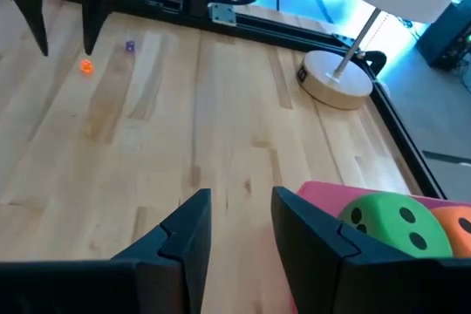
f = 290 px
How far does the hand need to go straight ahead to be even with the bright green foam cube in centimetres? Digits only.
Answer:
13.6
What lateral and vertical jog brings the TCP onto the line toward the bright green foam cube in centimetres?
Answer:
right 15.1, down 9.3
How far are the gripper fingertips from the orange-red die at pixel (470,226) in centimetres? Digits only.
Answer:
30.4
